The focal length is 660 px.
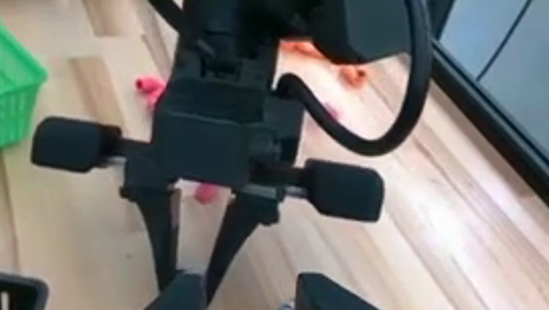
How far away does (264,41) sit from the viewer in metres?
0.34

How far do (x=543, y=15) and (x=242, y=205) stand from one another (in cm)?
277.0

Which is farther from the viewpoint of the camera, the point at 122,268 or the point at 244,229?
the point at 122,268

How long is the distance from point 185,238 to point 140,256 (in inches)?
1.28

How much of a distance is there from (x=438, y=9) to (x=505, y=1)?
2.25 metres

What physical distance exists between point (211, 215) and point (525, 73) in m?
2.20

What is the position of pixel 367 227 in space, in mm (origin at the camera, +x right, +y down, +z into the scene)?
(63, 51, 464)

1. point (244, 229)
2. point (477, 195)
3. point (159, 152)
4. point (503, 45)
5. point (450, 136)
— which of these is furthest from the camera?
point (503, 45)

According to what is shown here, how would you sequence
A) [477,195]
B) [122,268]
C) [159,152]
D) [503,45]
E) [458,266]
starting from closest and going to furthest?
[159,152]
[122,268]
[458,266]
[477,195]
[503,45]

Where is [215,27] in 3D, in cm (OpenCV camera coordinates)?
(-3.1, -6.5, 33.7)

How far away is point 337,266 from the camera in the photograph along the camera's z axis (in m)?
0.43

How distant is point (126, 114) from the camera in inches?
19.62

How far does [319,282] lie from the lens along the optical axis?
0.10 m

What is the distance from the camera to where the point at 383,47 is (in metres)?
0.30

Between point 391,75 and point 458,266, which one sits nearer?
point 458,266

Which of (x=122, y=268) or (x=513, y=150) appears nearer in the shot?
(x=122, y=268)

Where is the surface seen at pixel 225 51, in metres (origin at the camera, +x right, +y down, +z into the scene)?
(-0.026, -0.052, 0.338)

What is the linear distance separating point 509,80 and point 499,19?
0.40 meters

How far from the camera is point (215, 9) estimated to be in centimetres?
33.7

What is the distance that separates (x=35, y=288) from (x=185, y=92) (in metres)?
0.12

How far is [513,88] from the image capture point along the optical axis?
232.9 cm

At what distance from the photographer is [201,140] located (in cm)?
29.9

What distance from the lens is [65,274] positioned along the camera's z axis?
37.5 centimetres
